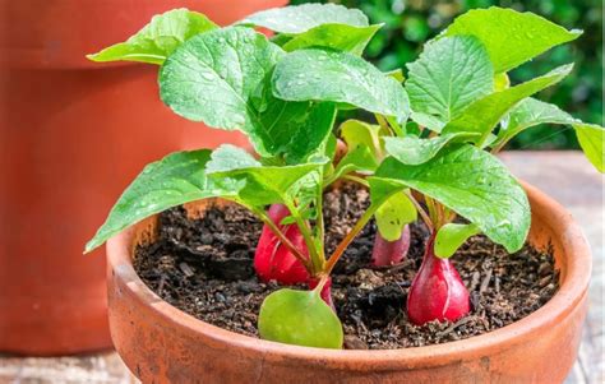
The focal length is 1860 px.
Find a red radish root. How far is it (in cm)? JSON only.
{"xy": [437, 291], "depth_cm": 87.1}
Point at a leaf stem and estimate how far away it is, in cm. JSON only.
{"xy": [321, 222], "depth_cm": 85.8}
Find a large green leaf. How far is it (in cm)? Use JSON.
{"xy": [241, 92], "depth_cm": 83.4}
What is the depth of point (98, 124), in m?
1.10
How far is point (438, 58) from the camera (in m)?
0.88
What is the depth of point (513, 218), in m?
0.78
